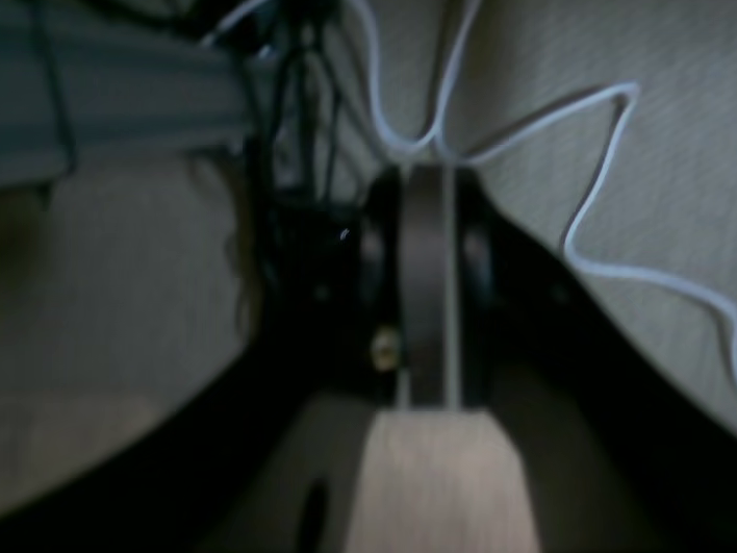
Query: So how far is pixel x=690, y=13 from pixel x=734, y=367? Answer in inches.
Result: Just about 17.7 inches.
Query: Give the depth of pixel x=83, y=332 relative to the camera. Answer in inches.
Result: I'd say 29.4 inches.
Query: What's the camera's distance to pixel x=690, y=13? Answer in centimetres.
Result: Its depth is about 58.2 centimetres.
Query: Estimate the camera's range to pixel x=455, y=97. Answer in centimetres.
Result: The depth is 63.4 centimetres.
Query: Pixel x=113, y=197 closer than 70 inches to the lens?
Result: yes
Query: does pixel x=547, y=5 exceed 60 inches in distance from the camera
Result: no
